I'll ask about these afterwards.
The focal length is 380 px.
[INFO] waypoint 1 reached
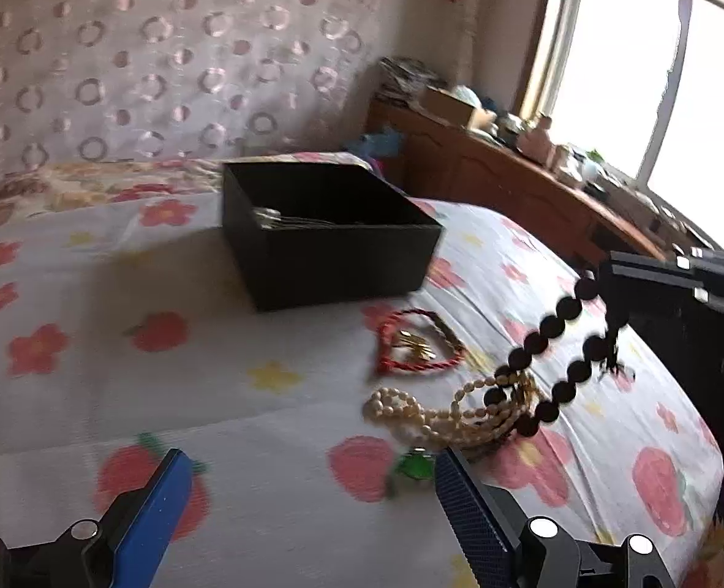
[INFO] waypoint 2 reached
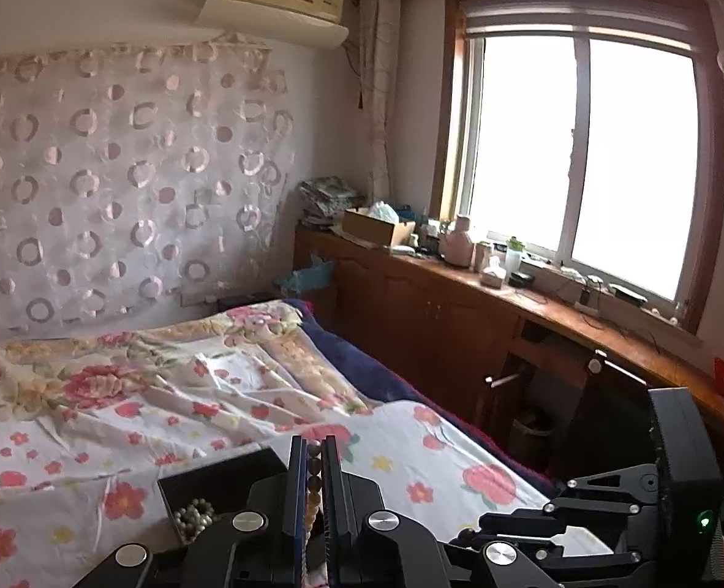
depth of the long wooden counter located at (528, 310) 51.6 inches, roughly.
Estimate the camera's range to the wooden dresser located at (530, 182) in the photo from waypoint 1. 54.2 inches or so.
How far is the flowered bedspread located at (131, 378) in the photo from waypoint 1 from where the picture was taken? It's 6.2 inches away.
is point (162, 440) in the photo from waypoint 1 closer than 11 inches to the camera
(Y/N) Y
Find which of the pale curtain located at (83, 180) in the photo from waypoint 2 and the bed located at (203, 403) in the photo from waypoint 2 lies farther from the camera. The pale curtain, by depth.
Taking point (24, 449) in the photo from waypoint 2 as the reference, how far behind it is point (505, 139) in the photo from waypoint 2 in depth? Roughly 50.9 inches farther from the camera.
